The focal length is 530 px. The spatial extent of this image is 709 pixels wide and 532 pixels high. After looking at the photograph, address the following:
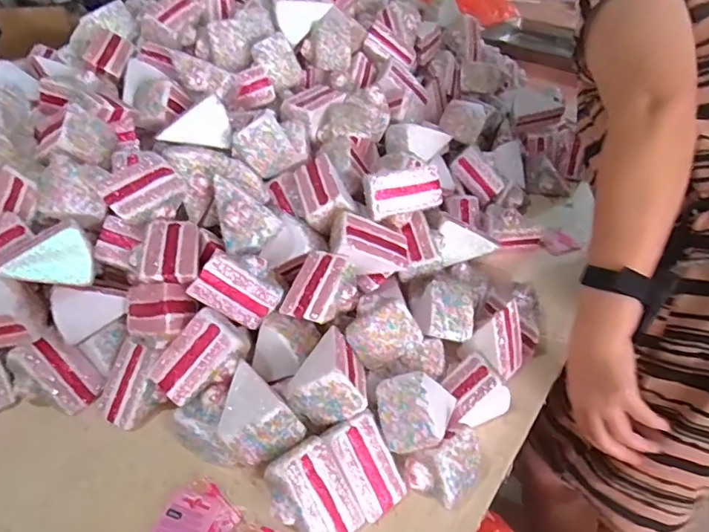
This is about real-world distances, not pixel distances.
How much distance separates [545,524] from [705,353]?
600mm

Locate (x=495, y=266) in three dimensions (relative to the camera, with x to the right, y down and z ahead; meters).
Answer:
(0.224, 0.000, 0.833)

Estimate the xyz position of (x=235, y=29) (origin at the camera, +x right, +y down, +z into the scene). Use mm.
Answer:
(-179, -357, 801)

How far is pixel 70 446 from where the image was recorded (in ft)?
1.80

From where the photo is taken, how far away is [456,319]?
0.61m

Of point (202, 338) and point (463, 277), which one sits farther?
point (463, 277)

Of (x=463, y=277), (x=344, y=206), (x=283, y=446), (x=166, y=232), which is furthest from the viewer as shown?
(x=463, y=277)

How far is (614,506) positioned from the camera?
0.73 meters

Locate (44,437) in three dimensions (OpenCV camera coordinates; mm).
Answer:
(-323, 179, 558)

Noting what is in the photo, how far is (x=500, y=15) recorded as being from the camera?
1.95 metres

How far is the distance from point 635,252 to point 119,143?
2.010 ft

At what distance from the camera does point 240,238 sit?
1.927 feet

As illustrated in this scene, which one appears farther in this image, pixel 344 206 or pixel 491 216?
pixel 491 216

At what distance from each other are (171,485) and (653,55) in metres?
0.67

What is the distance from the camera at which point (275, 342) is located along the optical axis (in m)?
0.56

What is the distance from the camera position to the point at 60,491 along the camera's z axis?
513mm

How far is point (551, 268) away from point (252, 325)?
507 millimetres

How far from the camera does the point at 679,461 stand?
660 mm

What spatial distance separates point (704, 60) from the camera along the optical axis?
23.91 inches

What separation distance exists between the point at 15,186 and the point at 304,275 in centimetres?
33.7

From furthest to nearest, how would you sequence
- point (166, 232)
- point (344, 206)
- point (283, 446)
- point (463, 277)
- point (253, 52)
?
point (253, 52), point (463, 277), point (344, 206), point (166, 232), point (283, 446)

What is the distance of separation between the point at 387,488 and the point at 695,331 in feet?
1.36

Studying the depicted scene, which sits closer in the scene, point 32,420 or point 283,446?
point 283,446
